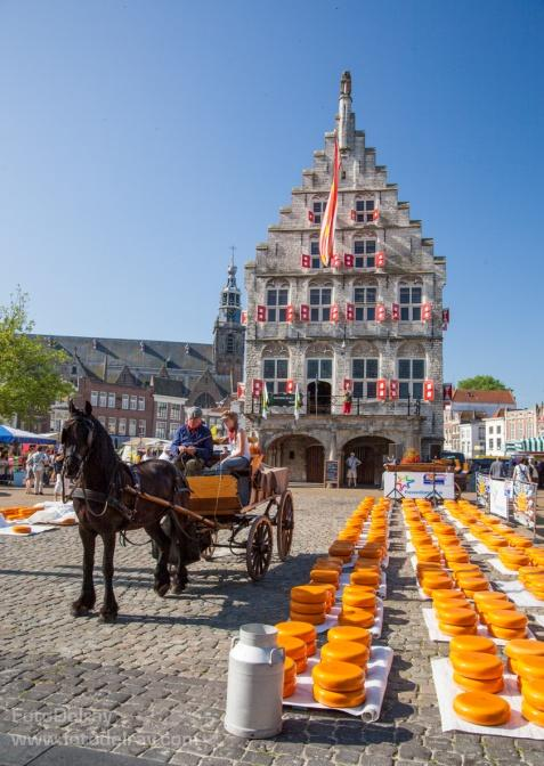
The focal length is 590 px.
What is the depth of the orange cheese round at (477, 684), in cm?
391.2
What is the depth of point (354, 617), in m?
5.262
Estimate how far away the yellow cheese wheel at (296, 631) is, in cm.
455.9
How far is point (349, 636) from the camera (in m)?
4.531
